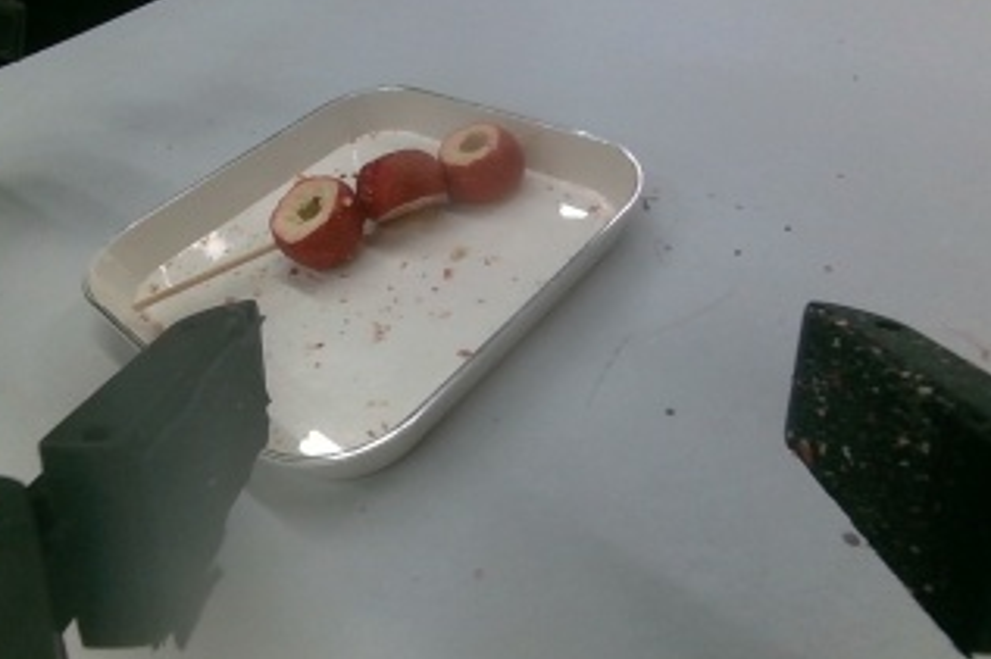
The real width of the fruit at [317, 223] is roughly 2.8 centimeters.
The z-distance from the camera to the thin wooden skewer at [261, 251] is 22.9 centimeters.
